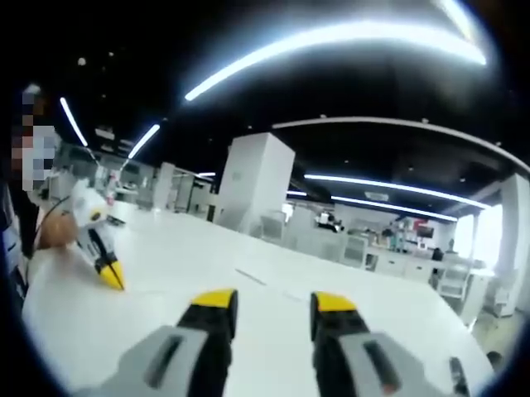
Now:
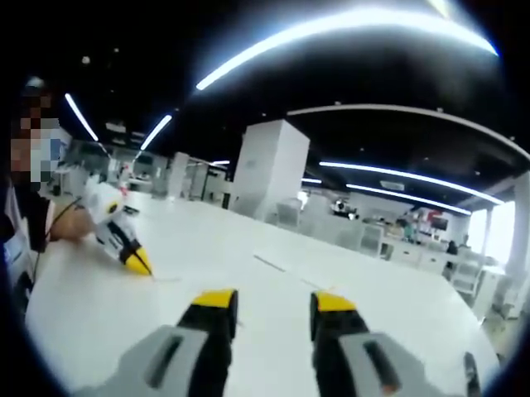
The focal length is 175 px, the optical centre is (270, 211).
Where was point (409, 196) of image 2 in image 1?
[394, 206]
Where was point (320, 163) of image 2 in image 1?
[305, 175]
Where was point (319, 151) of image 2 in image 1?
[304, 164]
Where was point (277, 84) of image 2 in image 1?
[265, 97]
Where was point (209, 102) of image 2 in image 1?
[198, 112]
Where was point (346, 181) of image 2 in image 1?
[331, 193]
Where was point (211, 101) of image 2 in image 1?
[200, 111]
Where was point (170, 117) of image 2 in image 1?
[158, 126]
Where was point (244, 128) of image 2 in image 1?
[230, 140]
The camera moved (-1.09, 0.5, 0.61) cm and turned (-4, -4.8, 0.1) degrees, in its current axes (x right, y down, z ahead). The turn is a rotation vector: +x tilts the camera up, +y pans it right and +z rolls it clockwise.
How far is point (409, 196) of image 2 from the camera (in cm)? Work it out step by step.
Same point in image 1: (394, 206)
Lens distortion: too large to triangulate
Depth ≈ 397.8 cm
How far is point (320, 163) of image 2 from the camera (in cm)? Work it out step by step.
Same point in image 1: (305, 175)
Lens distortion: small
With the camera's turn undone = (305, 175) rotated by (4, 4.8, -0.1) degrees = (321, 161)
Disparity in y = 161 − 163 = -2 px, too small to triangulate
Depth ≈ 434.7 cm
